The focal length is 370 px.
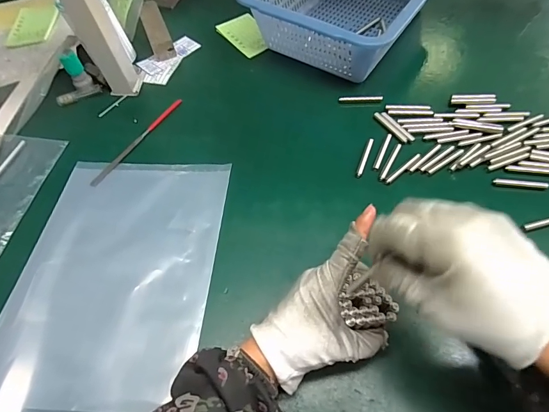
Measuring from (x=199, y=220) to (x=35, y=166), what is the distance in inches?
9.00

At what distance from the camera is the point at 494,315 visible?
0.625ft

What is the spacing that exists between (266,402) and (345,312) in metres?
0.086

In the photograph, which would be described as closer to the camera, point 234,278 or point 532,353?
point 532,353

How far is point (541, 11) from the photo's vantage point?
1.870 feet

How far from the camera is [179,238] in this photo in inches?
15.86

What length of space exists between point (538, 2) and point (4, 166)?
0.853 m

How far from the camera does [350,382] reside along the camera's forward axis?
1.053ft

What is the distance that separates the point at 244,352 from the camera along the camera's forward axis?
0.949 ft

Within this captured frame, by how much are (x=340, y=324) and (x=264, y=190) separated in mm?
188

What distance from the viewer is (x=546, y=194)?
39.7cm

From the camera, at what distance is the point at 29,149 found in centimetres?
48.9

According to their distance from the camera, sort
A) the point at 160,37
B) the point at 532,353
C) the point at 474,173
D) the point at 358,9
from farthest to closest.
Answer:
the point at 358,9 > the point at 160,37 > the point at 474,173 > the point at 532,353

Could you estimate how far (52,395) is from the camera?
12.94 inches

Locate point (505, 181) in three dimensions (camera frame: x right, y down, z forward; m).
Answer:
(0.265, -0.028, 0.407)

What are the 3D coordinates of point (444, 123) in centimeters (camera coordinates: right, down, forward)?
(21.9, -10.7, 45.6)

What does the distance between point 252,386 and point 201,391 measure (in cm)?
3.7

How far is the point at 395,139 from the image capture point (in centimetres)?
44.9

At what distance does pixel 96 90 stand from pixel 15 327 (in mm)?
327

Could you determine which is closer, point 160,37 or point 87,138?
point 87,138

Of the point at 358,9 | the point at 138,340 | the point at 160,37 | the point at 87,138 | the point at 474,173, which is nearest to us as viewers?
the point at 138,340

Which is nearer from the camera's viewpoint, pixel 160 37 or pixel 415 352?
pixel 415 352

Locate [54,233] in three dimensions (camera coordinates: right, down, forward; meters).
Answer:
(-0.240, 0.029, 0.423)
